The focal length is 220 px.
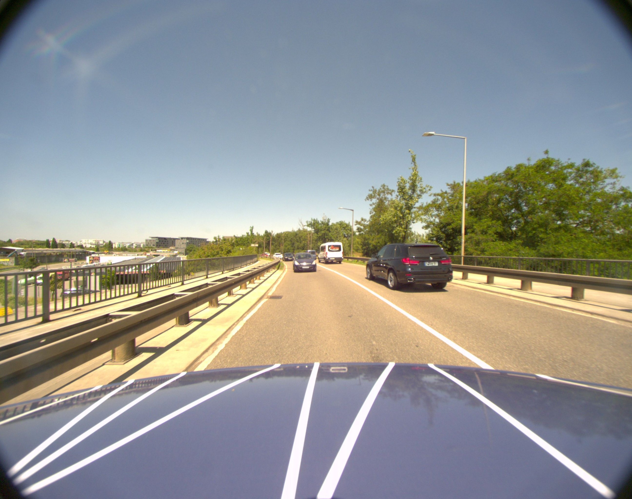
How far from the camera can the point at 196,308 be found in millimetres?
4215

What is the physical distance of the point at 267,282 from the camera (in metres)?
11.0

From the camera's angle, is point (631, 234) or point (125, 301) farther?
point (631, 234)

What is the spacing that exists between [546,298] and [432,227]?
19.1 metres

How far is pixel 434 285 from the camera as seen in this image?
21.1 ft

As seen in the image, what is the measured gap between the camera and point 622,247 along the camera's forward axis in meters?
12.9

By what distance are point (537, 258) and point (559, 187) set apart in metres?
4.75

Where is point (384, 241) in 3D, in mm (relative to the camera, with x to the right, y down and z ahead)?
(8644, -1336, 28618)

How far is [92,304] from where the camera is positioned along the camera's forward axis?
6.31 metres

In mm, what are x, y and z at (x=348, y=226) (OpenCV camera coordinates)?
(9800, -8112, 70121)

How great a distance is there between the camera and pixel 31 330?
4.30 m

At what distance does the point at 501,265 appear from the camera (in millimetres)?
11482

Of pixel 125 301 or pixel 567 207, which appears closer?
pixel 125 301

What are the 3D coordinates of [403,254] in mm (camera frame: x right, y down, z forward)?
(2976, 98, 7653)

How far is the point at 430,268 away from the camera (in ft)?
21.5

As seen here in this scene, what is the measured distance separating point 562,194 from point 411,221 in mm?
9527

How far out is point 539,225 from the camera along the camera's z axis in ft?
42.9

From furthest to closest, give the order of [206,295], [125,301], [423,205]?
[423,205] → [125,301] → [206,295]

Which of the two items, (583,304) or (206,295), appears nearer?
(206,295)

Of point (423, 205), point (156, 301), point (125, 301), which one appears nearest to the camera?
point (125, 301)

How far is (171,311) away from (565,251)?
686 inches

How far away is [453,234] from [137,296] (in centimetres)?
2215

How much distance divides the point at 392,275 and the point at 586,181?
1735cm
